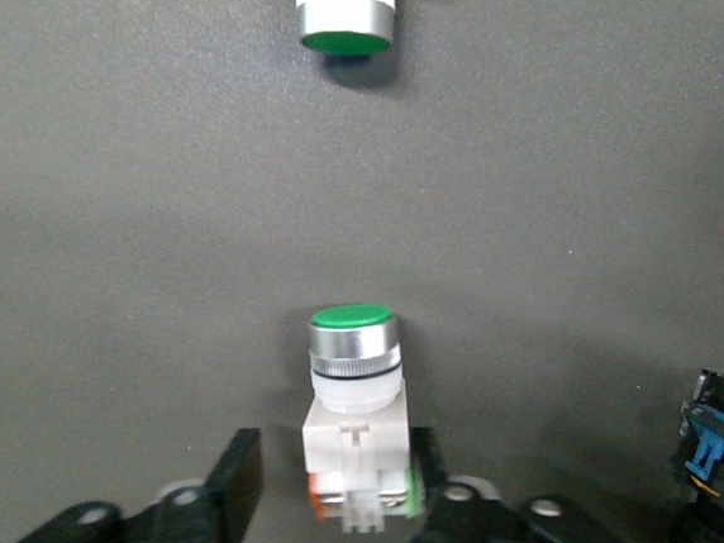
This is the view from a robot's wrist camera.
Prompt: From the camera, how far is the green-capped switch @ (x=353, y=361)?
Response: Around 14.0cm

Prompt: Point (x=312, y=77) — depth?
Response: Around 15.7cm

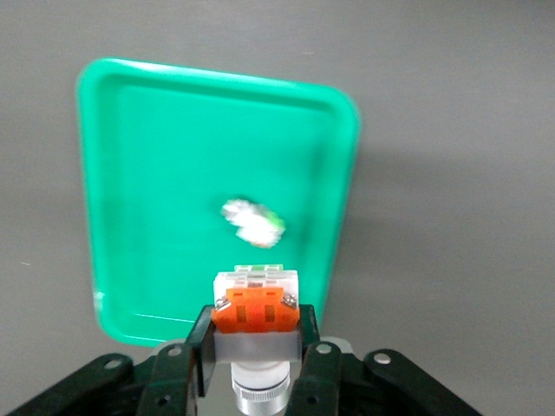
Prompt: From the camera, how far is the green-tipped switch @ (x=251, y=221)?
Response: Around 35.0cm

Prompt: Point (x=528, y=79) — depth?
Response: Around 32.4cm

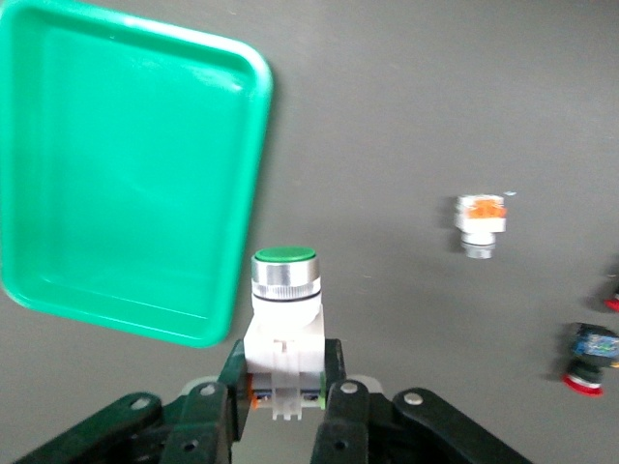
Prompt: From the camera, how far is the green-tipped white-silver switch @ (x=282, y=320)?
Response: Around 14.0cm

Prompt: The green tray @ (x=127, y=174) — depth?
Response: Around 40.9cm

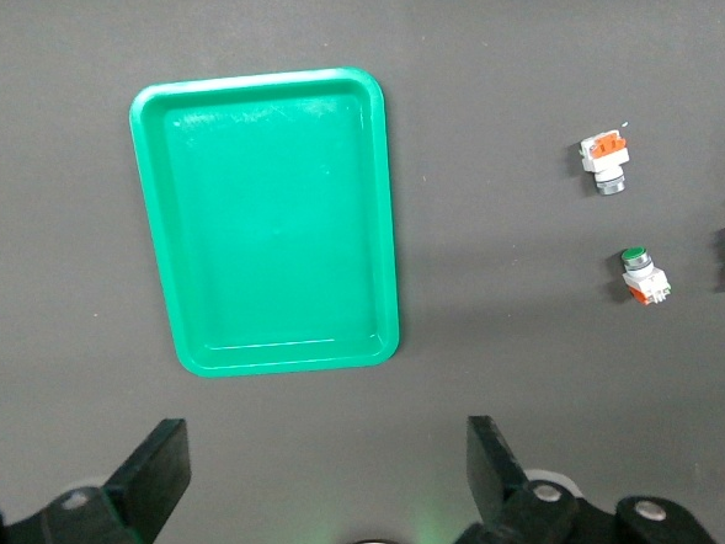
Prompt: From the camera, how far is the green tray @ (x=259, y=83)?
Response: Around 48.7cm

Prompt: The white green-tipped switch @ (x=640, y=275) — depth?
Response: Around 53.9cm

